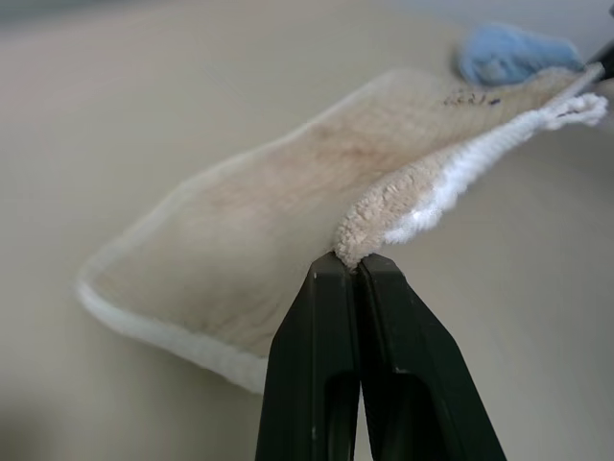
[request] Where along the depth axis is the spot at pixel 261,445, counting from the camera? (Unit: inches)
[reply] 2.1 in
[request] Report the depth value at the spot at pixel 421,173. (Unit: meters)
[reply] 0.099 m
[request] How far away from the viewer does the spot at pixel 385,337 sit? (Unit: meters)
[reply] 0.064 m
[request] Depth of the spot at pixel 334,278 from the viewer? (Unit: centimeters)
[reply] 7.7 cm
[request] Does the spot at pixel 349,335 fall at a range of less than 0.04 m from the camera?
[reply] no
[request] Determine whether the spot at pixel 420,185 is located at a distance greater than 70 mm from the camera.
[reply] yes
